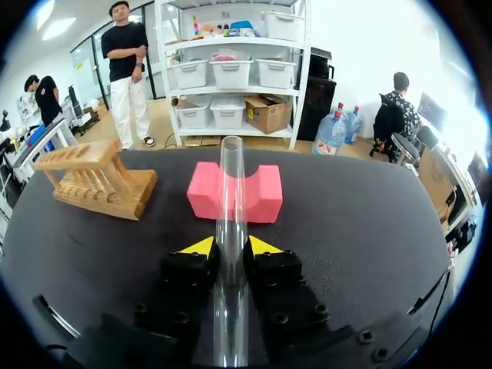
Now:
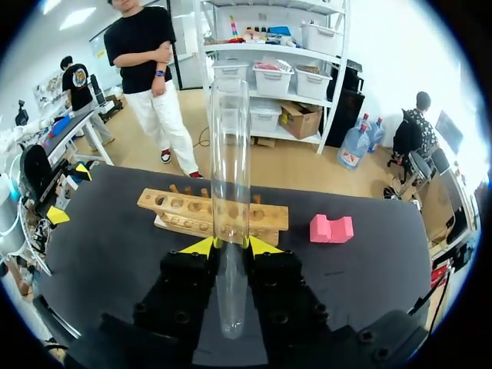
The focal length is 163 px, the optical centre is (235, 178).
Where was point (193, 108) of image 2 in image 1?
[161, 116]
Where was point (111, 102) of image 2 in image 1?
[88, 114]
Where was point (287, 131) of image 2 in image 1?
[254, 127]
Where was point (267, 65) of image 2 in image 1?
[224, 57]
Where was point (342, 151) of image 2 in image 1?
[317, 143]
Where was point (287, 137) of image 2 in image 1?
[255, 134]
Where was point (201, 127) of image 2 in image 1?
[167, 134]
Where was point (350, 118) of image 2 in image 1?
[322, 108]
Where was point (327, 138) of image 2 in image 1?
[299, 130]
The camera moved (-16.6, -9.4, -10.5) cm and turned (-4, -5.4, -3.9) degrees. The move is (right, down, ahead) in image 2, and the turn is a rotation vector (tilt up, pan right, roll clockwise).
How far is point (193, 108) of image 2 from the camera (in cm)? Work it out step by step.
Match in image 1: (161, 116)
Lens distortion: too large to triangulate
Depth ≈ 233.6 cm
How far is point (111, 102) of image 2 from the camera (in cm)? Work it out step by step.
Match in image 1: (88, 114)
Lens distortion: too large to triangulate
Depth ≈ 254.2 cm
